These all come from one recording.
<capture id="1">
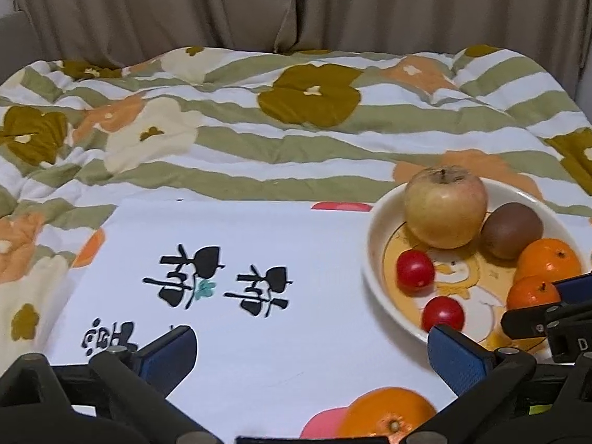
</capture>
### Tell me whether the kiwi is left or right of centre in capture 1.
right

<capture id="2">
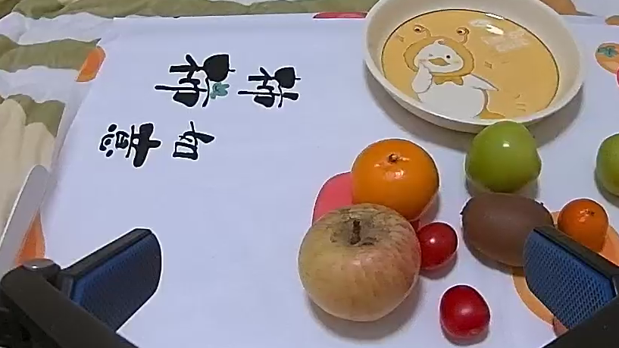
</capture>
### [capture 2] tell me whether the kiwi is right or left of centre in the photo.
right

